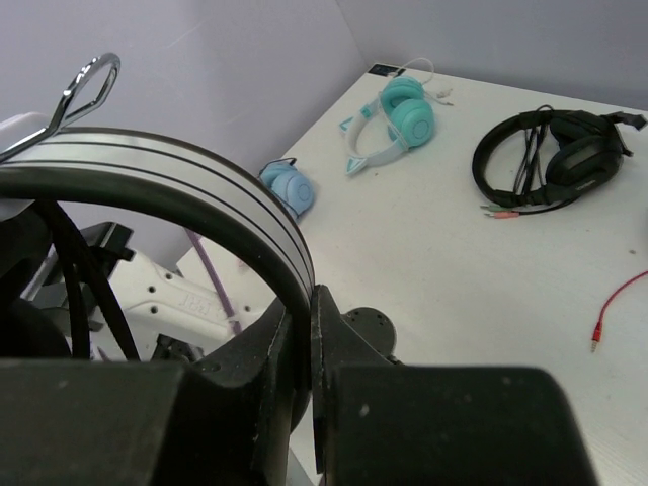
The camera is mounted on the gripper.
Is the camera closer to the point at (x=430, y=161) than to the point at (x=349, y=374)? no
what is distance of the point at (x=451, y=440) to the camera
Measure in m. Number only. 0.031
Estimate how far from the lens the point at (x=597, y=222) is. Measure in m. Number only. 0.512
